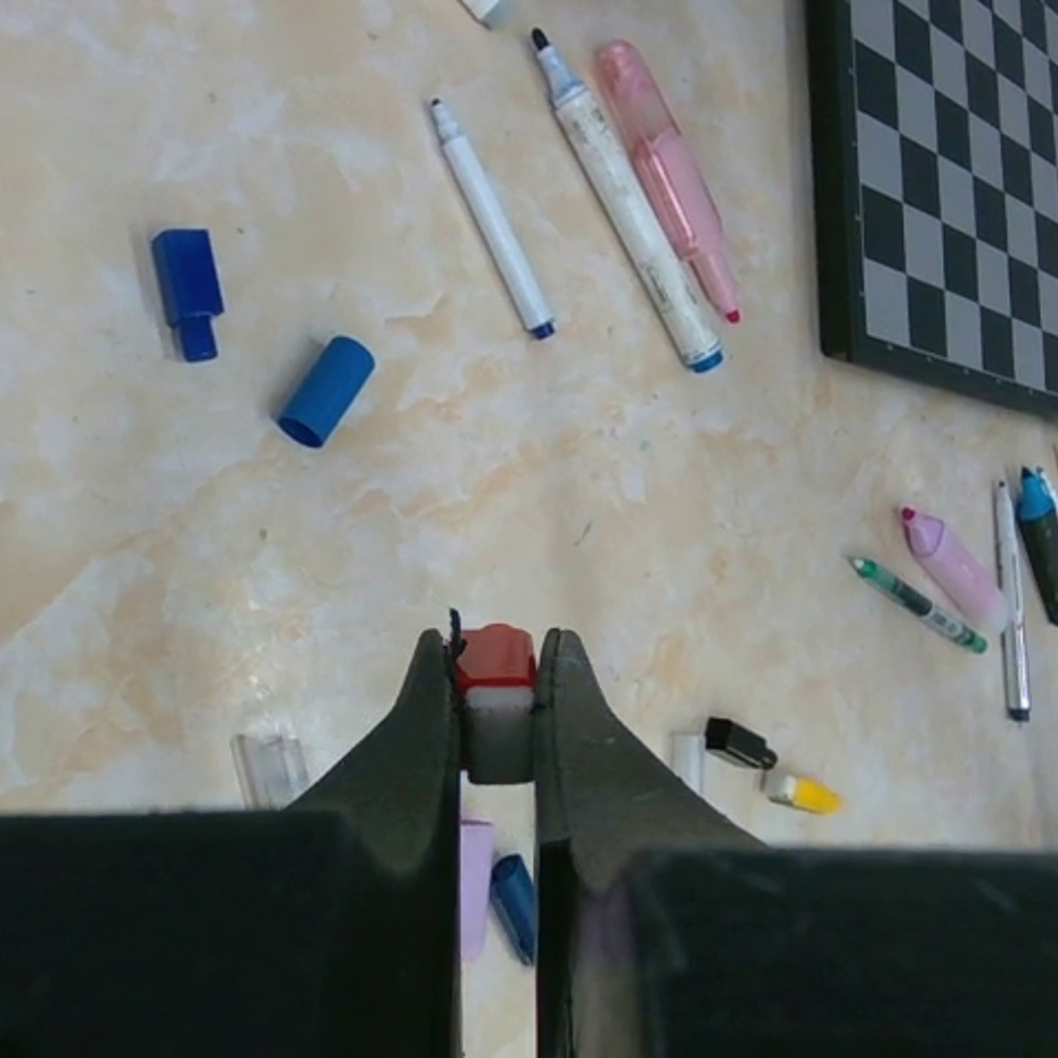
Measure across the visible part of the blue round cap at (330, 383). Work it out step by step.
Physical size ≈ 3.4 cm
Edges: (293, 440), (359, 341)
Size in pixels = √((359 − 293)² + (440 − 341)²) = 119 px
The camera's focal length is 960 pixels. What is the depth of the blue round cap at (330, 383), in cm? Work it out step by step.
Distance = focal length × physical size ÷ size in pixels = 960 × 3.4 ÷ 119 = 27.4 cm
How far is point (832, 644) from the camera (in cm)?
42.6
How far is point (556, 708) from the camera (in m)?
0.11
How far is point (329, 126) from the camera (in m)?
0.29
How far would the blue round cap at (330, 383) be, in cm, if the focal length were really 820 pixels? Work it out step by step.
Distance = focal length × physical size ÷ size in pixels = 820 × 3.4 ÷ 119 = 23.4 cm
